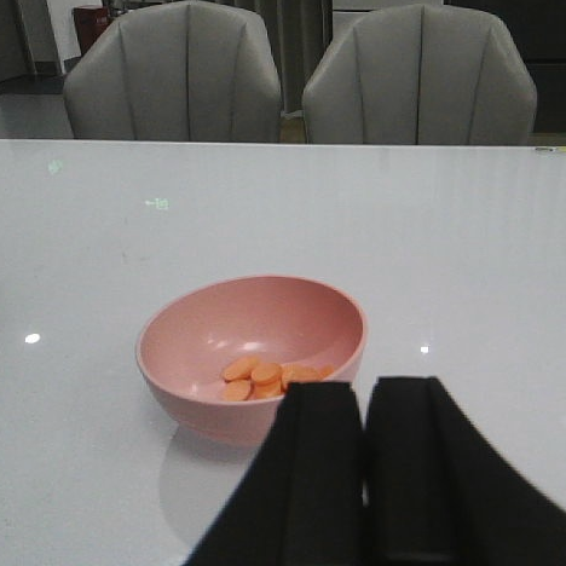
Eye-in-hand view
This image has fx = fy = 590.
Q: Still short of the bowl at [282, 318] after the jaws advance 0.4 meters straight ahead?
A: No
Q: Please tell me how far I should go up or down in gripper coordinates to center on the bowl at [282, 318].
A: You'd move 0.115 meters down.
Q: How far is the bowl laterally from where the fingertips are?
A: From here, 0.053 meters to the left.
